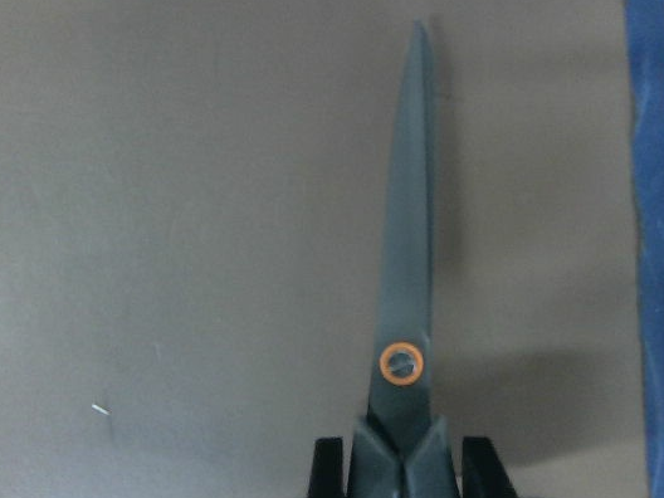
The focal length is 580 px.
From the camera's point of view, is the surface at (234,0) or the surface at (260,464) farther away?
The surface at (260,464).
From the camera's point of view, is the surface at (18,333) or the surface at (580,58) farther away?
The surface at (18,333).
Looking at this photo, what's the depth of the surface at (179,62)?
Approximately 5.9 in.
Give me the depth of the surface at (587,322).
Approximately 6.0 in.
